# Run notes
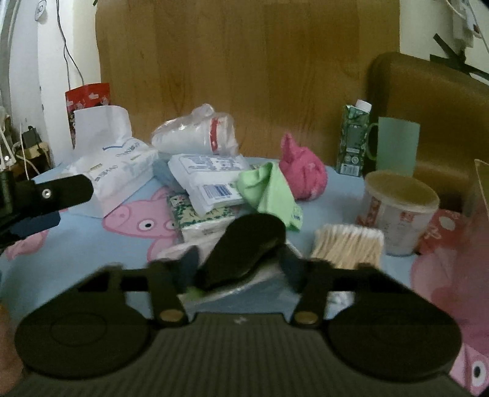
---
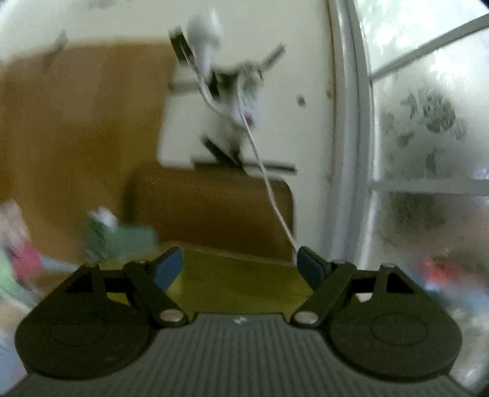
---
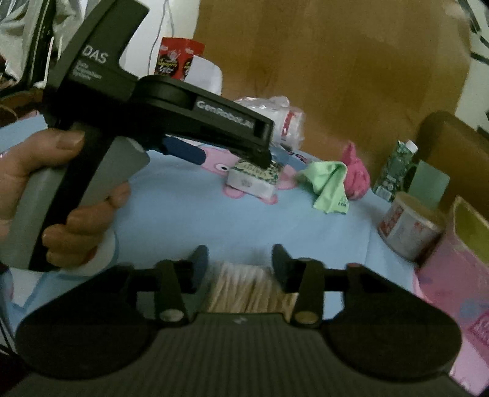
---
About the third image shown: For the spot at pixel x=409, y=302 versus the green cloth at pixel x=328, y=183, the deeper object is the green cloth at pixel x=328, y=183.
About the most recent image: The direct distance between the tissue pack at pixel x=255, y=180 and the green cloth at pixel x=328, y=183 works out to 0.09 meters.
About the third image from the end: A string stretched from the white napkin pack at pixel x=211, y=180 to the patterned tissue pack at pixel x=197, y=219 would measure 0.04 meters.
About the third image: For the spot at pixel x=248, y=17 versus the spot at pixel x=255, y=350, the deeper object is the spot at pixel x=248, y=17.
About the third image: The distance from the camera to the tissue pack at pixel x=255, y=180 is 0.24 meters.
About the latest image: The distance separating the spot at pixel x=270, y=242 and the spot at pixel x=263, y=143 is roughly 0.10 meters.
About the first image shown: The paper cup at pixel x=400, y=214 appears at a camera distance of 0.15 meters.
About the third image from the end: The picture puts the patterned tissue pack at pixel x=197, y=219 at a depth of 0.20 meters.
